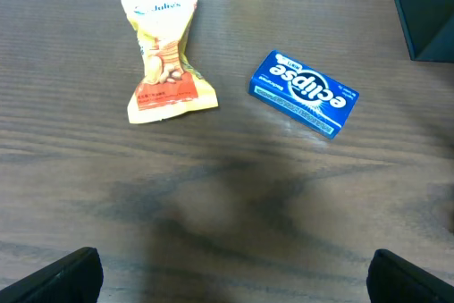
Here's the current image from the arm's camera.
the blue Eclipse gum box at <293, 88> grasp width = 1.5 inches
